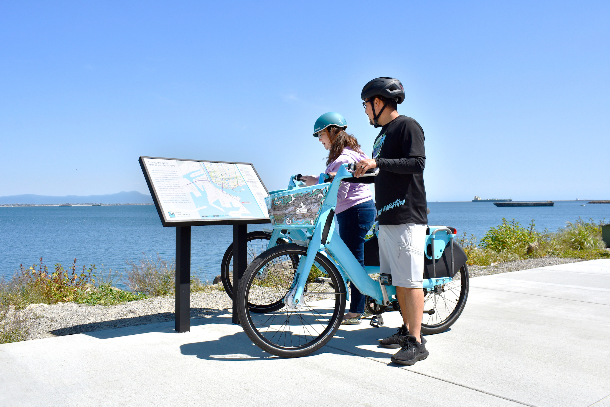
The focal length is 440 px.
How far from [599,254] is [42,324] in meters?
11.7

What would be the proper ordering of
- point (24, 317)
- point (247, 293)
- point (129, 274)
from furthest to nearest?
point (129, 274)
point (24, 317)
point (247, 293)

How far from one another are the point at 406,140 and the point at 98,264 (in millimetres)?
18732

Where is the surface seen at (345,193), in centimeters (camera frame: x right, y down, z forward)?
(36, -9, 403)

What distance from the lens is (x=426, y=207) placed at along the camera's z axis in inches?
134

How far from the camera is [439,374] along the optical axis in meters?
2.97

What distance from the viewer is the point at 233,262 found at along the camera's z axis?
13.8 feet

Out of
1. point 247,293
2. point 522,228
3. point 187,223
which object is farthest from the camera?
point 522,228

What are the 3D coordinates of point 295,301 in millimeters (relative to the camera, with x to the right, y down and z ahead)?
(-68, 716, 3246)

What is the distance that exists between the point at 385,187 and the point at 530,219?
79007mm

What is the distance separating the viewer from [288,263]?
434cm

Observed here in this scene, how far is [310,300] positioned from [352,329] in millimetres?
1273

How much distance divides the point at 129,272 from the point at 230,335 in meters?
4.99

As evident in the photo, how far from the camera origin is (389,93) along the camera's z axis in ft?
11.0

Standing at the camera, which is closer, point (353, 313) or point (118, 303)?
point (353, 313)

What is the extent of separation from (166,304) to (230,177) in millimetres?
1996

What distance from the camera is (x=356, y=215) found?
4055mm

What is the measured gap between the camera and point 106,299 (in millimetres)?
5938

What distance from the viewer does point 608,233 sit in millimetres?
13008

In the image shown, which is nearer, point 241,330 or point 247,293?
point 247,293

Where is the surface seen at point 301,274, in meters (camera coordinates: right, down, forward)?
(-0.03, 0.53, 3.29)

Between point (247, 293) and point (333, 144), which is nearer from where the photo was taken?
point (247, 293)

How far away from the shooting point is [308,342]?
362cm
